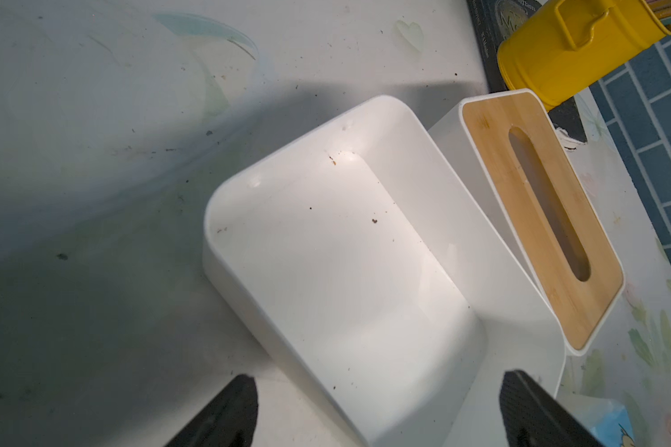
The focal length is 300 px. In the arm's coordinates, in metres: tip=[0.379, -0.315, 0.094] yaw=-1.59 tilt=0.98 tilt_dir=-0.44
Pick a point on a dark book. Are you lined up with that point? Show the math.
Dark book: at (501, 6)
Where the gripper would land if it went straight down: (300, 363)
Offset right in the picture ≈ 0.209 m
Offset up in the picture ≈ 0.371 m
Picture right, in the arm's axes = (cos(yaw), sin(yaw)) = (cos(-1.59), sin(-1.59)) = (-0.019, -1.000)
Picture up, in the arm's axes = (-sin(yaw), cos(yaw)) = (1.000, -0.019)
Move = offset right * picture right + offset up * picture up = 0.209 * (-0.019, -1.000) + 0.371 * (1.000, -0.019) = (0.367, -0.216) m
Goal = tip + move = (0.379, -0.315) + (0.367, -0.216) = (0.746, -0.531) m
Length of the move = sqrt(0.367^2 + (-0.216)^2) = 0.426 m
Lined up (within 0.02 m)? 0.426 >= 0.02, so no
